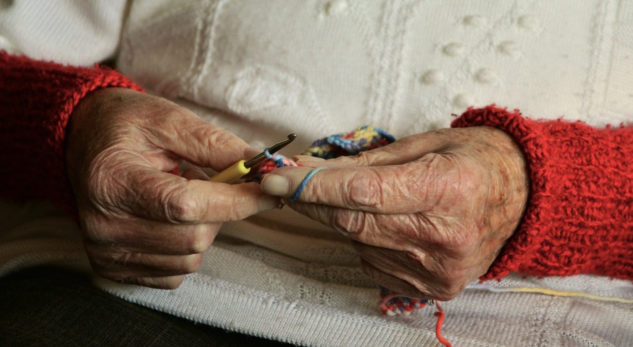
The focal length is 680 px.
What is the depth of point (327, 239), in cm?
41.0
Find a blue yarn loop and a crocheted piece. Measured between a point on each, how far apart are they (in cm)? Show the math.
Blue yarn loop: pixel (305, 183), depth ≈ 30.5 cm
Crocheted piece: pixel (349, 143), depth ≈ 37.1 cm
Difference in the image plane ≈ 3.1 cm
Depth difference = 37.1 - 30.5 = 6.6 cm
Total distance = √(difference in the image plane² + depth difference²) = √(3.1² + 6.6²) = 7.3 cm
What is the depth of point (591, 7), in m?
0.393
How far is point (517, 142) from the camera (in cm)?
35.7
